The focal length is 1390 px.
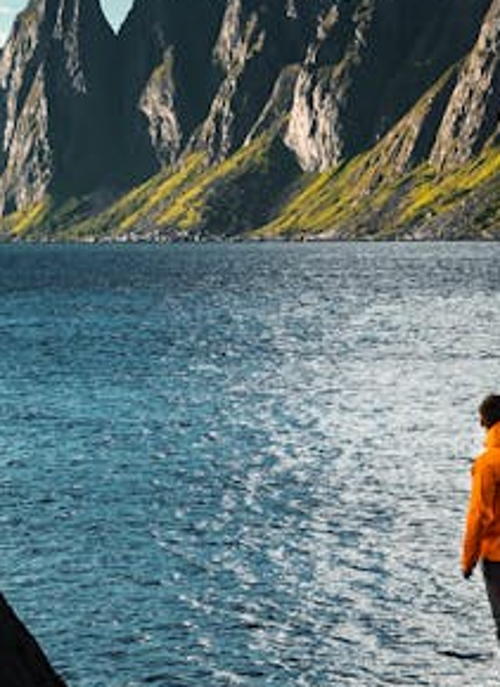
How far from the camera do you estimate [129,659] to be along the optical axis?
2528 cm

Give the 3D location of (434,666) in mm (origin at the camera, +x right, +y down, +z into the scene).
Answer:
(3162, 5553, 24309)

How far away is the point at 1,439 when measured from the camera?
51930 mm

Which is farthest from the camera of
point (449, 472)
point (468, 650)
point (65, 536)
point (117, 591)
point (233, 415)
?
point (233, 415)

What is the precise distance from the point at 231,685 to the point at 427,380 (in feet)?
151

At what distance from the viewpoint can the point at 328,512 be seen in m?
37.8

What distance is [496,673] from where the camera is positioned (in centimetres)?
2393

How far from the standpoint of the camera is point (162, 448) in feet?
162

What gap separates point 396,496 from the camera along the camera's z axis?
40.0 metres

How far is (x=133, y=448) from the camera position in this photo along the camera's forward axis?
49.5 metres

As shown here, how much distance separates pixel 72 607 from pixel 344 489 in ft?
46.0

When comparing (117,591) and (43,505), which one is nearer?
(117,591)

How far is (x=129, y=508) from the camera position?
128ft

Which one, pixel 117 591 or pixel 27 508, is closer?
pixel 117 591

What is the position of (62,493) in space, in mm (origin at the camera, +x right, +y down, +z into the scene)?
(-5514, 4436, 40924)

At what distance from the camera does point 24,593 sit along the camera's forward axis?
30028 mm

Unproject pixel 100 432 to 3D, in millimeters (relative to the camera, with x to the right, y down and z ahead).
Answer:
(-5708, 3402, 53127)

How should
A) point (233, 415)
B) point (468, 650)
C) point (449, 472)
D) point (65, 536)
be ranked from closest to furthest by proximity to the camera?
point (468, 650) < point (65, 536) < point (449, 472) < point (233, 415)

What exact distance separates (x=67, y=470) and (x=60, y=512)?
6.80m

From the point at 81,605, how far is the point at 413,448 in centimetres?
2178

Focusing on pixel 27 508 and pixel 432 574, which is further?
pixel 27 508

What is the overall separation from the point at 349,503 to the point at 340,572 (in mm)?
7900

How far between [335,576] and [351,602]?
2207 millimetres
